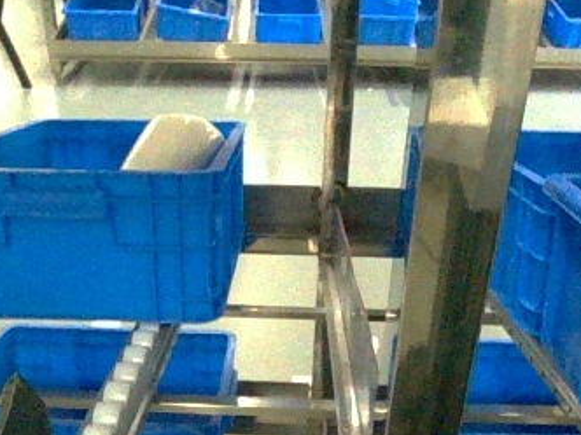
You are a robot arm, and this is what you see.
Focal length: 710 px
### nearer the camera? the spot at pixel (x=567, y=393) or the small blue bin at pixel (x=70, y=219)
the spot at pixel (x=567, y=393)

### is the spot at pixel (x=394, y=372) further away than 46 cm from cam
no

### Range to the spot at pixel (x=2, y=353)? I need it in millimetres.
1163 mm

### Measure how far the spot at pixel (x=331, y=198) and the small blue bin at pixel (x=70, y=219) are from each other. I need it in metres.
0.486 m

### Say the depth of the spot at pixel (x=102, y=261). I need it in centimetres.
70.5 cm

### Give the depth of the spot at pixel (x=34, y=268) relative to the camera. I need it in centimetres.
70.8 cm

